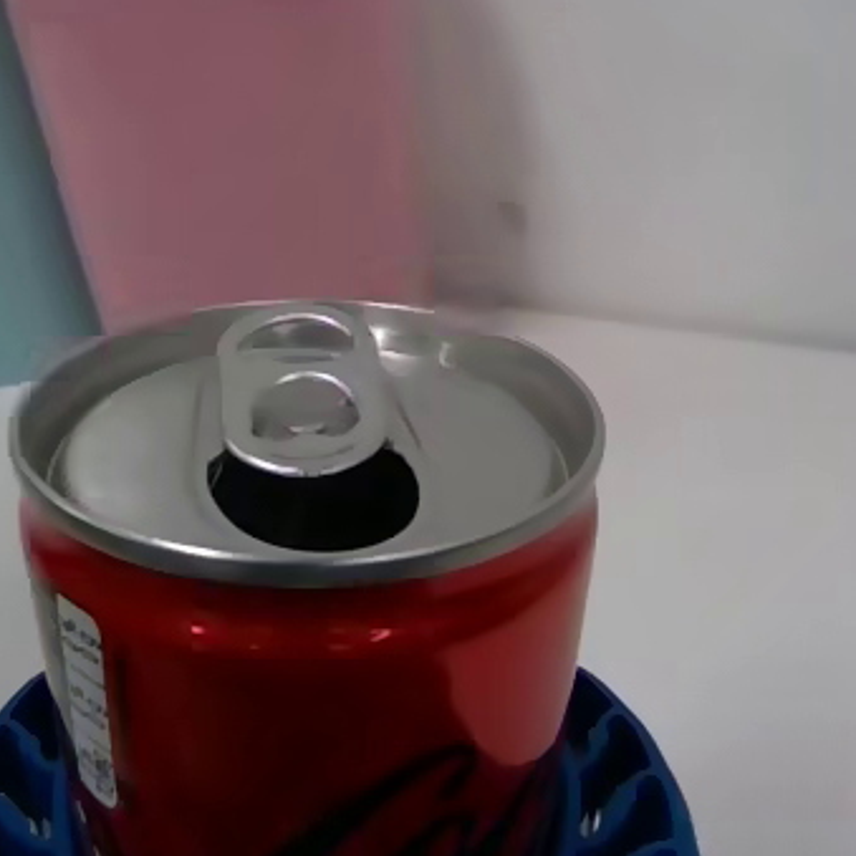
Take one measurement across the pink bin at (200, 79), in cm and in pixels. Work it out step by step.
Physical size ≈ 13.8 cm
Opposite edges: (37, 99), (401, 68)
Size in the image = √((401 - 37)² + (99 - 68)²) = 365 px
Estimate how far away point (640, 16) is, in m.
0.409
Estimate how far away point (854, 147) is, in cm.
39.5
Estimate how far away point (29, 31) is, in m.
0.358
